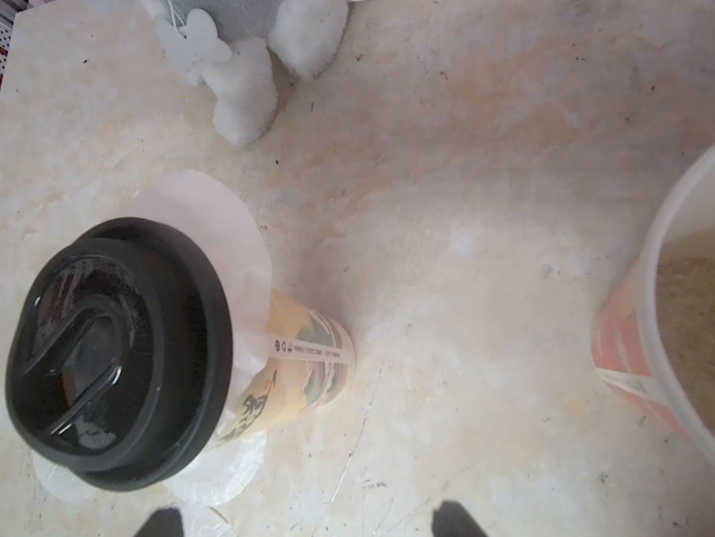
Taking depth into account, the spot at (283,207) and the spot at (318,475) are 18.5 cm apart.
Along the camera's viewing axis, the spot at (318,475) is 29.2 cm out.
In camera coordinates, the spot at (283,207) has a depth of 34.1 cm.
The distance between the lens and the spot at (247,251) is 15.0 cm.
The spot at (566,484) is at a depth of 25.2 cm.
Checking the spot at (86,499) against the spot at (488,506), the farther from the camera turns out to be the spot at (86,499).
